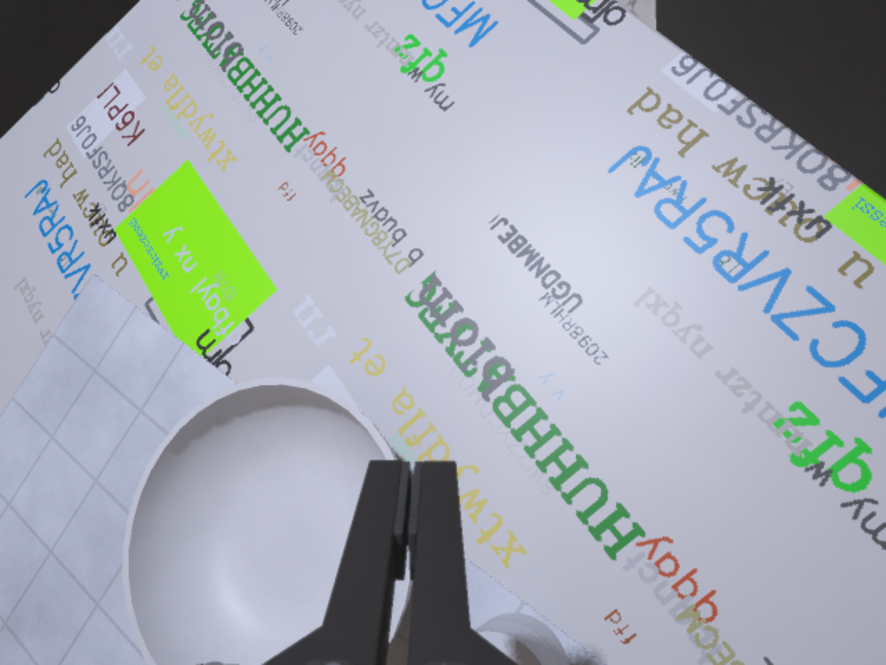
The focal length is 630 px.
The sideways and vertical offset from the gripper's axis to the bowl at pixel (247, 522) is 8.1 cm left and 10.9 cm down.
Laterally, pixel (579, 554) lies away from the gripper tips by 5.5 cm right.
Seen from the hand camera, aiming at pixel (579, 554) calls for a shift down.
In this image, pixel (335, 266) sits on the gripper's left.
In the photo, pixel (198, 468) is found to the left of the gripper.
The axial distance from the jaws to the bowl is 10.9 cm.
